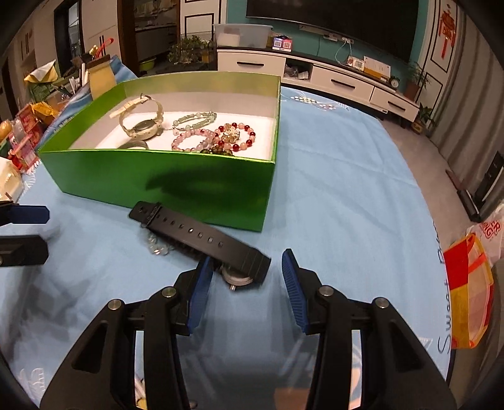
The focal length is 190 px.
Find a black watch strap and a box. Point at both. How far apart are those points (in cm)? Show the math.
Black watch strap: pixel (170, 224), depth ≈ 12.0 cm
Box: pixel (226, 191), depth ≈ 12.5 cm
Difference across the image ≈ 4.3 cm
Depth difference = 12.5 - 12.0 = 0.5 cm
Total distance = √(difference across the image² + depth difference²) = √(4.3² + 0.5²) = 4.3 cm
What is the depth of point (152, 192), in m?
0.138
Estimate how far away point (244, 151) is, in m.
0.222
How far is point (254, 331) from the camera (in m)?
0.111
